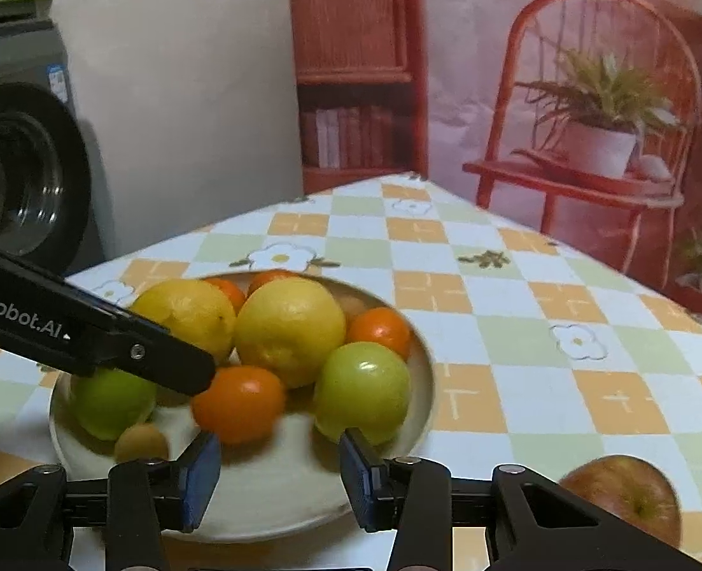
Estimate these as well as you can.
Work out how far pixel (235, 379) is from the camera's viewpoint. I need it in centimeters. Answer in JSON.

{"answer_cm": 20.2}

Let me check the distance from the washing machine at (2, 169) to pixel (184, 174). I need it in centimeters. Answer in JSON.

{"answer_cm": 47.5}

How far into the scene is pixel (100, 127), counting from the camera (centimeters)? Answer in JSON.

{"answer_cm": 107.8}

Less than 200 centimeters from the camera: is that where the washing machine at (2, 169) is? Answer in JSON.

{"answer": true}

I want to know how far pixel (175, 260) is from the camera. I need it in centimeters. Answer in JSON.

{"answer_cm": 38.5}

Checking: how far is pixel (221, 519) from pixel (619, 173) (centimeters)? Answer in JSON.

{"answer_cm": 85.0}

